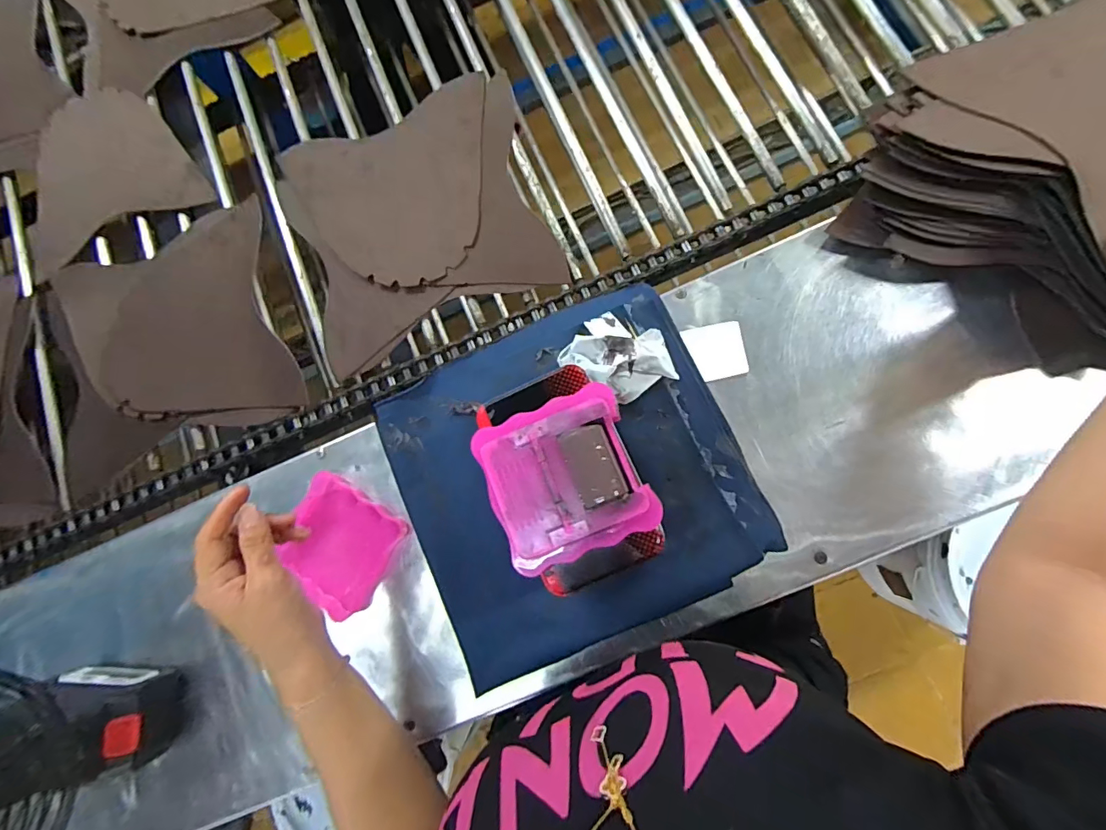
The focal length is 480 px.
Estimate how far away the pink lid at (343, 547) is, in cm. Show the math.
Endpoints: (371, 499), (311, 602)
Real size: about 11.6 cm
Size in pixels = sqrt((371 - 311)^2 + (602 - 499)^2) = 119 px
Depth = focal length * real size / size in pixels = 480 * 11.6 / 119 = 46.8 cm
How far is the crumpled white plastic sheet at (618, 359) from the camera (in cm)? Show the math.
Endpoints: (584, 322), (677, 379)
Real size: about 10.2 cm
Size in pixels = sqrt((677 - 584)^2 + (379 - 322)^2) = 109 px
Depth = focal length * real size / size in pixels = 480 * 10.2 / 109 = 44.9 cm
